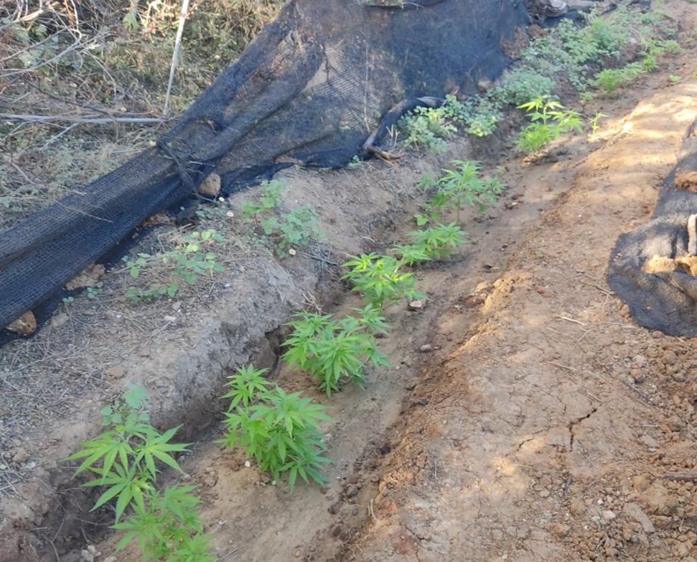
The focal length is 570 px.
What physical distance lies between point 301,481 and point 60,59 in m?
4.08

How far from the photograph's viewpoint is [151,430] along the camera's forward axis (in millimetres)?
2588

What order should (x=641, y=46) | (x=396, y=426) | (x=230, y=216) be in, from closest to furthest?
(x=396, y=426), (x=230, y=216), (x=641, y=46)

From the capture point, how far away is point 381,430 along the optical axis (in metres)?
3.44

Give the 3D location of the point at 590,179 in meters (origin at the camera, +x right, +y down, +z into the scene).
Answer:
(2.29, -0.96, 5.39)

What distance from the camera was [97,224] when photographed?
12.2ft

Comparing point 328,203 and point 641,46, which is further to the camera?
point 641,46

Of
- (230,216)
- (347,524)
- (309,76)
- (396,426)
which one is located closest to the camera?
(347,524)

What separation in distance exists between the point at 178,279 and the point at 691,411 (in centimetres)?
318

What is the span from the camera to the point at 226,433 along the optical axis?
3.42 m

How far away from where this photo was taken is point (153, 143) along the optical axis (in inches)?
178

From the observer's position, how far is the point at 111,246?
12.6 ft

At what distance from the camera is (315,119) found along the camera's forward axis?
17.7 ft

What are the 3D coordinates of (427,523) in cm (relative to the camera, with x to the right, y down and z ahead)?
(37, 113, 266)

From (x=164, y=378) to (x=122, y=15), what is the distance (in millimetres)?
3869

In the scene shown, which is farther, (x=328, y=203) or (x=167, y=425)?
(x=328, y=203)

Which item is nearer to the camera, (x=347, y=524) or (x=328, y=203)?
(x=347, y=524)

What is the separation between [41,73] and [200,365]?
299 centimetres

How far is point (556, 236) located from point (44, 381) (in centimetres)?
380

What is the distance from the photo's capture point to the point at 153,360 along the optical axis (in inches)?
132

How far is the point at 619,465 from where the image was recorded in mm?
2799

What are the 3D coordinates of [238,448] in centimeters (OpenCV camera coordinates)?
(-64, 98, 332)

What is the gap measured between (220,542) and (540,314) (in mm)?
2390
